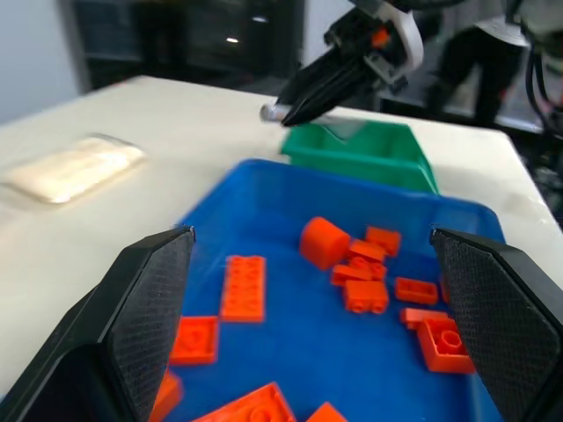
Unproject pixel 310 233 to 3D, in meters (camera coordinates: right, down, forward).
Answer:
(0.025, 0.017, 0.294)

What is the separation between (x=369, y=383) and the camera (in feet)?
0.69

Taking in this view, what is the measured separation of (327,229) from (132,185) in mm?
255

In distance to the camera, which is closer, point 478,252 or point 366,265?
point 478,252

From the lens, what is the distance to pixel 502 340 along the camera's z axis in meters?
0.07

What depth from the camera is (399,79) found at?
29.7 cm

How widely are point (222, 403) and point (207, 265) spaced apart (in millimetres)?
109

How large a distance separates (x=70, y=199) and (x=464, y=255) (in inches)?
15.99

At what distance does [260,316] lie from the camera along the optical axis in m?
0.24

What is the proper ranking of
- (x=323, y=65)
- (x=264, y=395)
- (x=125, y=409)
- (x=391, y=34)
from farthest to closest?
1. (x=323, y=65)
2. (x=391, y=34)
3. (x=264, y=395)
4. (x=125, y=409)

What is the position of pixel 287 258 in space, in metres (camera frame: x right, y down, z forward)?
(0.005, 0.040, 0.302)

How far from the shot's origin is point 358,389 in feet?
0.68

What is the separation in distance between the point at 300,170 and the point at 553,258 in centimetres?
26.5

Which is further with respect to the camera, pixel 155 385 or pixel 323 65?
pixel 323 65

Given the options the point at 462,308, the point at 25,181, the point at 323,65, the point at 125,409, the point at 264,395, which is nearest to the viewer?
the point at 125,409

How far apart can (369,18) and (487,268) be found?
26.4cm

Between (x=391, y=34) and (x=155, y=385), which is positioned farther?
(x=391, y=34)

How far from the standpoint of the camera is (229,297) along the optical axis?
0.826ft

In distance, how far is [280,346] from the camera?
0.23m

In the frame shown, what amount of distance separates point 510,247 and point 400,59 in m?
0.25

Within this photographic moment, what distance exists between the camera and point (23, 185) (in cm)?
36.9

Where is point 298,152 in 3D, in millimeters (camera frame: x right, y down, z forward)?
(16, -57, 323)

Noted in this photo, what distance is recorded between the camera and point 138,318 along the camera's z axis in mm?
65
